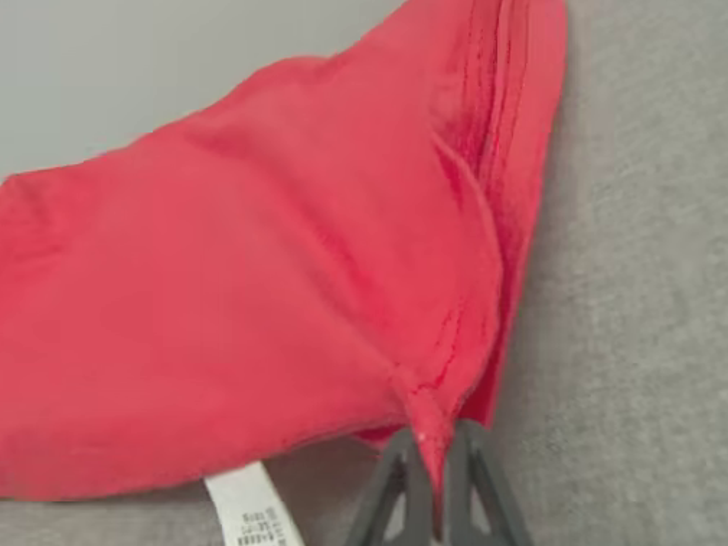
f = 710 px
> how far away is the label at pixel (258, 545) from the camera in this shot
Maybe 5.2in.
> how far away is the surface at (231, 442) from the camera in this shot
Maybe 6.0in.
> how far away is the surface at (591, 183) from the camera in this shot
Maybe 6.1in.
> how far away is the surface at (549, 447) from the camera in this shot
Maybe 4.4in.
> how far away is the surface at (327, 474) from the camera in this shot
Maybe 6.0in.
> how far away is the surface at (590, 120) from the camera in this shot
Maybe 6.8in.
